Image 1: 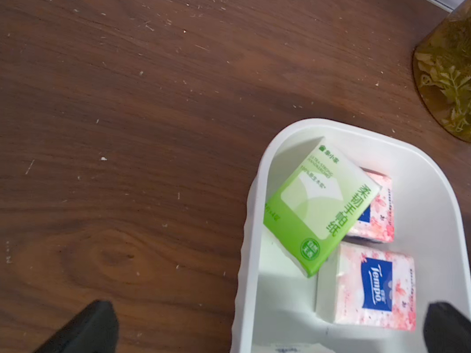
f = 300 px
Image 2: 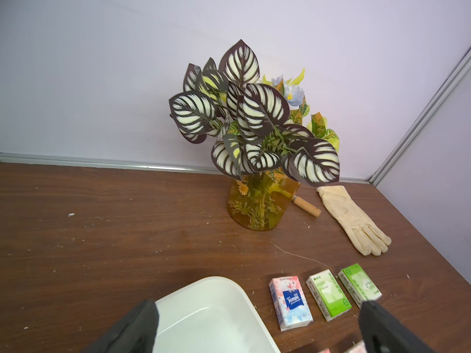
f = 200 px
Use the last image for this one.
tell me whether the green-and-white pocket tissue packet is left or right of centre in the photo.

right

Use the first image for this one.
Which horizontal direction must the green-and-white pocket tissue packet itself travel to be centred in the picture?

left

